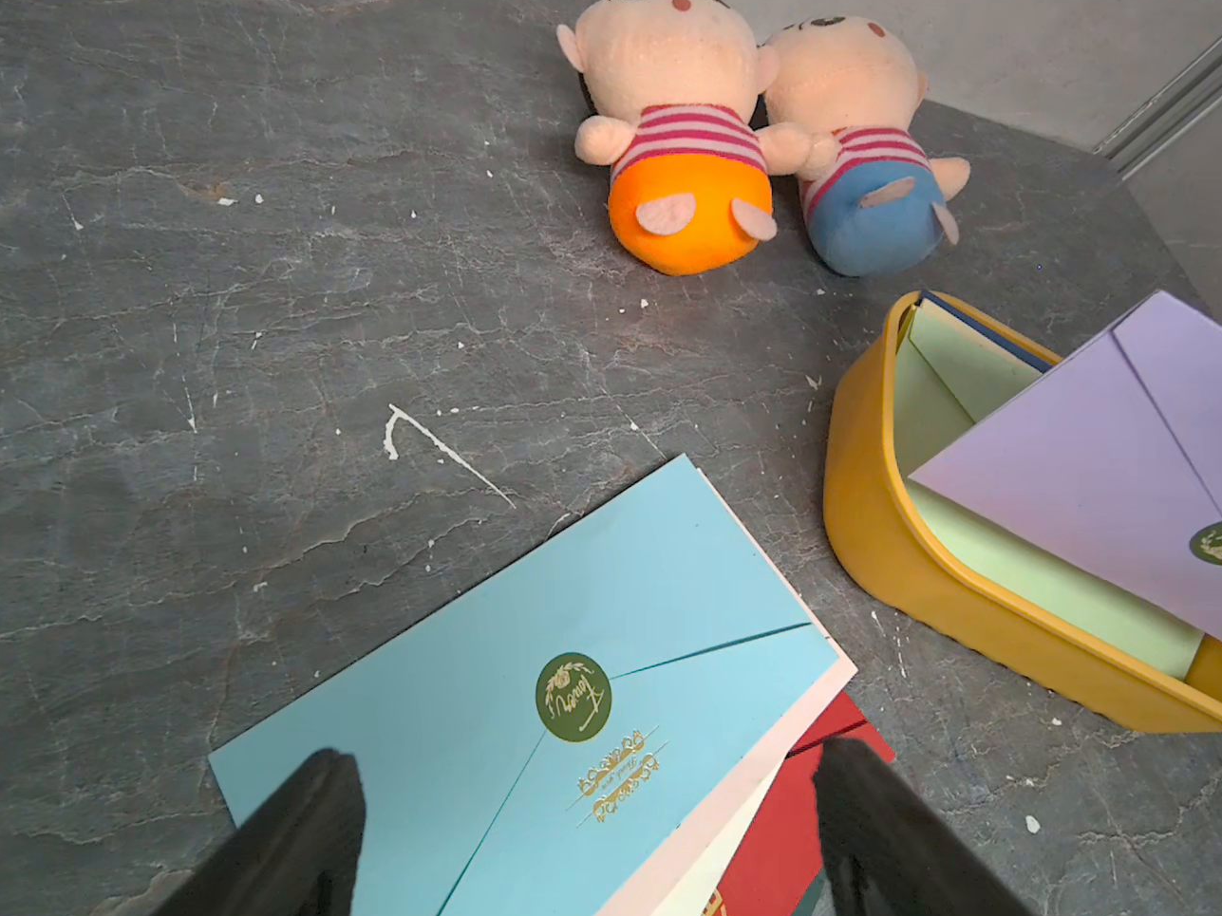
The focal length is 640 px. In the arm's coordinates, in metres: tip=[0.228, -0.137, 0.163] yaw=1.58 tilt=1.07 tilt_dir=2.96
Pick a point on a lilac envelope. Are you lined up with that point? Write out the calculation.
Lilac envelope: at (1139, 473)
Going straight down, the gripper lands at: (439, 830)
Error right in the image ≈ 0.243 m
Error up in the image ≈ 0.113 m
Image right, in the arm's axes = (cos(yaw), sin(yaw)) = (cos(1.58), sin(1.58)) = (-0.009, 1.000)
Image up, in the arm's axes = (-sin(yaw), cos(yaw)) = (-1.000, -0.009)
Move = error right · image right + error up · image up = 0.243 · (-0.009, 1.000) + 0.113 · (-1.000, -0.009) = (-0.115, 0.242) m
Target = tip + move = (0.228, -0.137) + (-0.115, 0.242) = (0.113, 0.105) m
Length of the move = √((-0.115)² + 0.242²) = 0.268 m
Lined up (within 0.02 m)? 0.268 ≥ 0.02, so no
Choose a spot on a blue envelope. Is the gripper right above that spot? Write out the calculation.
Blue envelope: at (469, 720)
Going straight down, the gripper lands at: (439, 830)
Error right in the image ≈ 0.006 m
Error up in the image ≈ 0.033 m
Image right, in the arm's axes = (cos(yaw), sin(yaw)) = (cos(1.58), sin(1.58)) = (-0.009, 1.000)
Image up, in the arm's axes = (-sin(yaw), cos(yaw)) = (-1.000, -0.009)
Move = error right · image right + error up · image up = 0.006 · (-0.009, 1.000) + 0.033 · (-1.000, -0.009) = (-0.033, 0.006) m
Target = tip + move = (0.228, -0.137) + (-0.033, 0.006) = (0.195, -0.131) m
Length of the move = √((-0.033)² + 0.006²) = 0.034 m
Lined up (within 0.02 m)? 0.034 ≥ 0.02, so no
